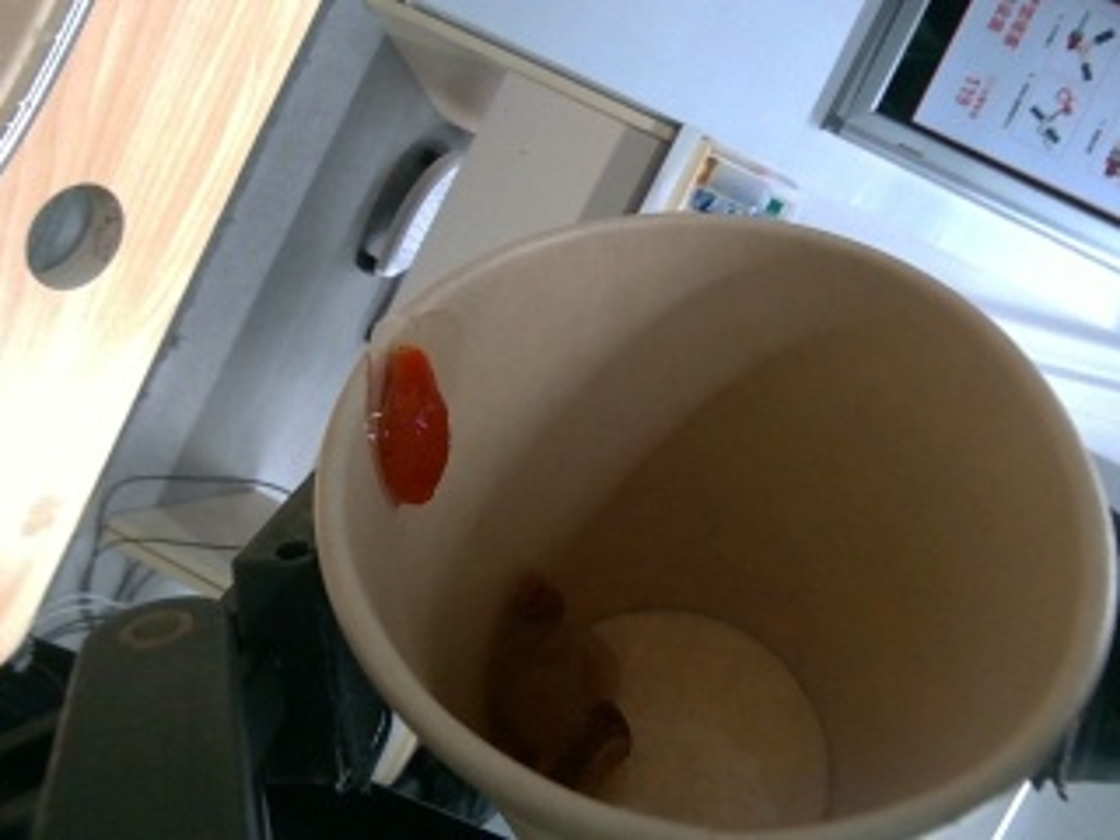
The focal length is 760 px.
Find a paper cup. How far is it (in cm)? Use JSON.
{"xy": [768, 453], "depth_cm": 12.0}
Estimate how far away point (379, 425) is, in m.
0.079
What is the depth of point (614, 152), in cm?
145.8
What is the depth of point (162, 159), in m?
0.358
